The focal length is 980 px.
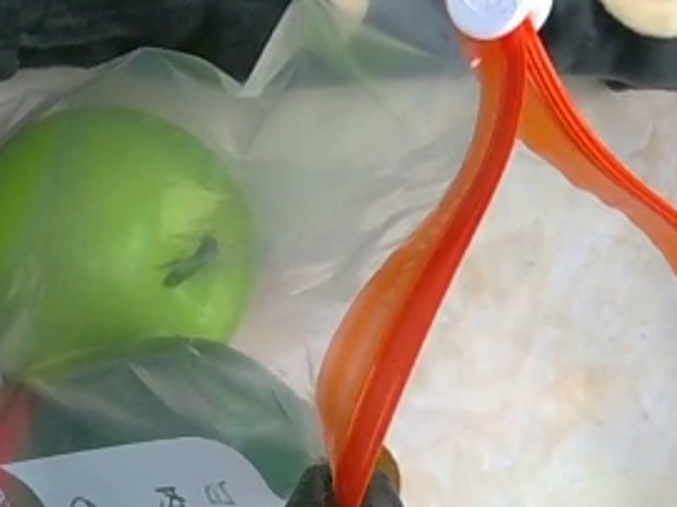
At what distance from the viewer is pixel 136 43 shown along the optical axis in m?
0.316

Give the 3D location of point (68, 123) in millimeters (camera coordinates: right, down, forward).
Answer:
(-69, -32, 254)

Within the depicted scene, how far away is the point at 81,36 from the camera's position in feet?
0.979

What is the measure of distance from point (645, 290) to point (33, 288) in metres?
0.346

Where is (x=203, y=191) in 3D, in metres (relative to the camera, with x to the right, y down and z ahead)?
(-0.034, -0.015, 0.250)

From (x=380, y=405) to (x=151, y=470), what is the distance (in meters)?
0.070

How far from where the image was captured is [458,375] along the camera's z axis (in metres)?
0.431

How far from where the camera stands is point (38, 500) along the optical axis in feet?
0.642

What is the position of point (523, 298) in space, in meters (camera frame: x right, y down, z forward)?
(0.086, 0.022, 0.456)

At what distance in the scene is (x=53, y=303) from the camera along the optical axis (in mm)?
233

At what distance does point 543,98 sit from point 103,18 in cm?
17.2

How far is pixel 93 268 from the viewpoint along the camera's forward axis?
23.4 centimetres

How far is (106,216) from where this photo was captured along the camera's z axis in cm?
23.8

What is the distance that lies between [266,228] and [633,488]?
0.293 meters

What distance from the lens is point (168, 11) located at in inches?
12.11

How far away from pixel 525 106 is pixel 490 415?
28.9 centimetres

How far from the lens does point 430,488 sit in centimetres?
41.3
